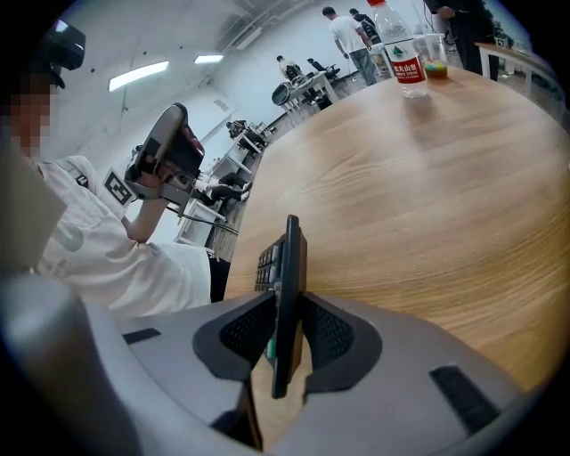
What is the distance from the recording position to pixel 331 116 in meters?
0.33

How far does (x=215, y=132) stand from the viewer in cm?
289.8

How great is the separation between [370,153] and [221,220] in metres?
2.73

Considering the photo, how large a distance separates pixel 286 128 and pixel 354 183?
3.57m

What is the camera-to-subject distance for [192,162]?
20.9 centimetres

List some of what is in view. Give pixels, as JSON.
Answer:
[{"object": "water bottle", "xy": [398, 49]}]

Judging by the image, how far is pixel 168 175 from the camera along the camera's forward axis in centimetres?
17.8

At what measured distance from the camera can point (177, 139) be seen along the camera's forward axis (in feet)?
0.53

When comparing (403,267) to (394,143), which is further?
(394,143)

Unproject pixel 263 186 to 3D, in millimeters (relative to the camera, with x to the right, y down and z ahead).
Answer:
(-67, -110, 366)

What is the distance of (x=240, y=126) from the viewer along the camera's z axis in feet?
9.19

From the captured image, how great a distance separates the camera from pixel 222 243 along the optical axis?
215.9 cm

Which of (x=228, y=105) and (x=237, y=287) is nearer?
(x=237, y=287)

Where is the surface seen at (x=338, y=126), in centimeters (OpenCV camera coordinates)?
(13.1, -25.2, 28.1)

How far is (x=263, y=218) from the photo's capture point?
0.29m

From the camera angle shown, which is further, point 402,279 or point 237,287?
point 237,287

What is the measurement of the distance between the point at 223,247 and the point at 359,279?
229.1cm

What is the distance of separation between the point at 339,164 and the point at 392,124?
0.459 feet
